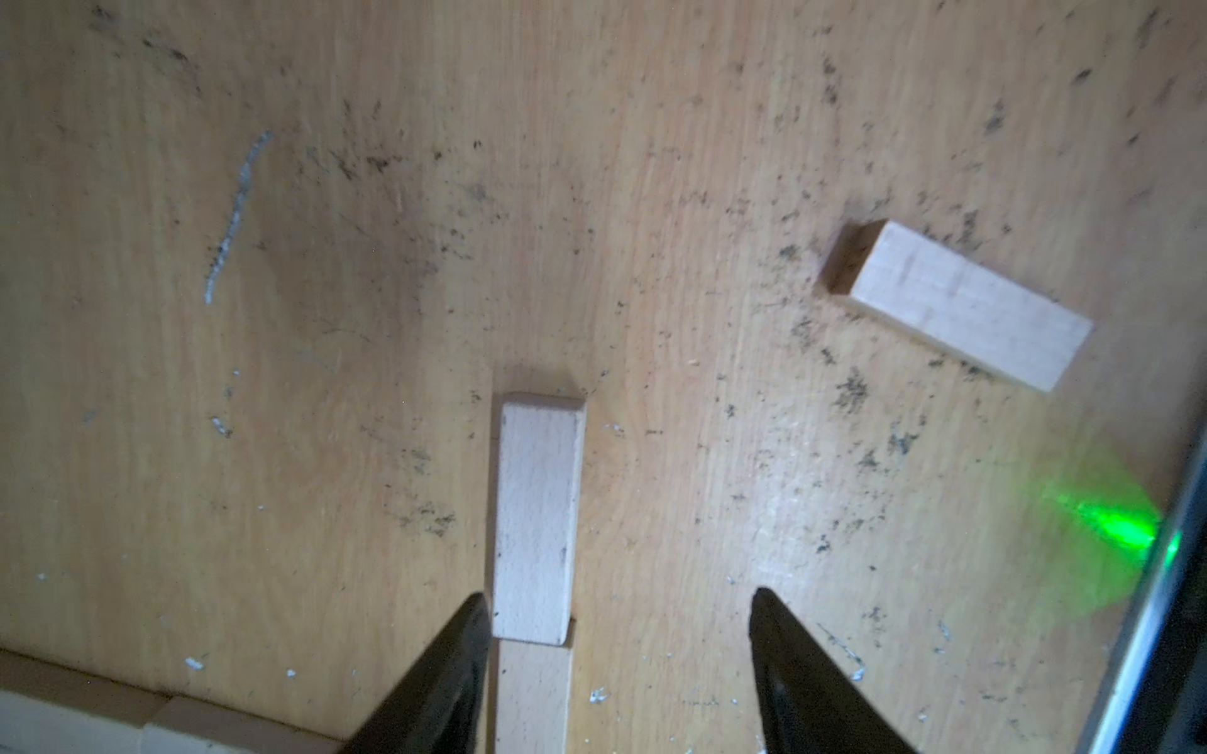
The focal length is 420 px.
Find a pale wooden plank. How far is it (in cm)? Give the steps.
Pixel: (542, 425)
Edge pixels: (525, 641), (544, 397)
Apparent size = sqrt((544 - 525)^2 + (641 - 397)^2) = 245 px
Actual size: about 9.2 cm
Depth = focal length * actual size / apparent size = 420 * 9.2 / 245 = 15.8 cm
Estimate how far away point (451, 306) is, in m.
0.156
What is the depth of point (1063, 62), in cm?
13.3
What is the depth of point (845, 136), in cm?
14.0
